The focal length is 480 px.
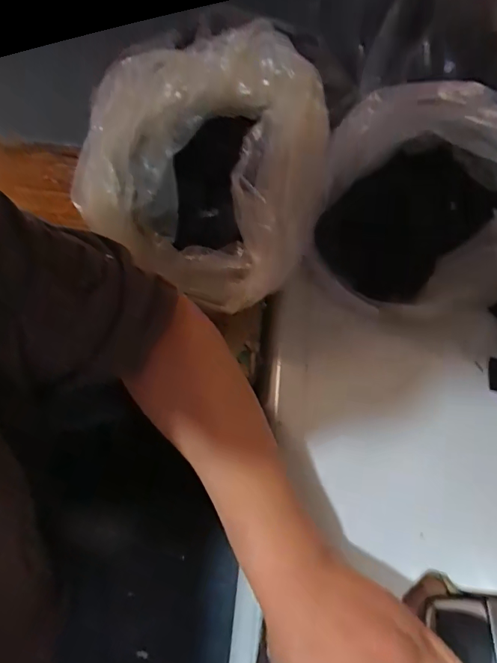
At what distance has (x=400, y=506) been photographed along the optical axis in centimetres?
53.7

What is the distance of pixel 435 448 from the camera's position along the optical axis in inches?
20.00

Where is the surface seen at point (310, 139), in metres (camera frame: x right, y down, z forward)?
(0.063, -0.197, 0.489)

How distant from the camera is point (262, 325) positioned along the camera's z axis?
45.7 centimetres

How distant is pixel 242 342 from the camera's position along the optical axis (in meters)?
0.458

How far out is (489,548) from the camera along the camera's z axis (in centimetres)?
50.7

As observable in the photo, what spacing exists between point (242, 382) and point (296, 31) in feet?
1.686

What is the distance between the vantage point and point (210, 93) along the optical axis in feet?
1.698

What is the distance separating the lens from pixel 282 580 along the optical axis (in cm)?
30.3

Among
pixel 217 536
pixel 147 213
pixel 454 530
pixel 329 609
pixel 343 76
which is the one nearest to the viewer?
pixel 329 609

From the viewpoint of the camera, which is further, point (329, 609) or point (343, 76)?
point (343, 76)

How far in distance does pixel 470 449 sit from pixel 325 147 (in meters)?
0.349

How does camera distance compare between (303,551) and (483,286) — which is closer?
(303,551)

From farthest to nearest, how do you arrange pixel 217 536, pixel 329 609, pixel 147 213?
pixel 147 213 → pixel 217 536 → pixel 329 609

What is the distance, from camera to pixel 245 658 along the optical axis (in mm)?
322

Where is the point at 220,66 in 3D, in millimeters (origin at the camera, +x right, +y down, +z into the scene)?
(-28, -266, 477)

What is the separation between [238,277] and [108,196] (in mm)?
149

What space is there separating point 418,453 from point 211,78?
45.5 cm

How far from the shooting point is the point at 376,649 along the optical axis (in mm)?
283

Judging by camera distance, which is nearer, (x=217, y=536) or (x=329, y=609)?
(x=329, y=609)

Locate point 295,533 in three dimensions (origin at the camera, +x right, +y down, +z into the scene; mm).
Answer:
(32, 137, 321)

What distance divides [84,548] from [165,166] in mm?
381

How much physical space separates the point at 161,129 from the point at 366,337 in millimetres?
299
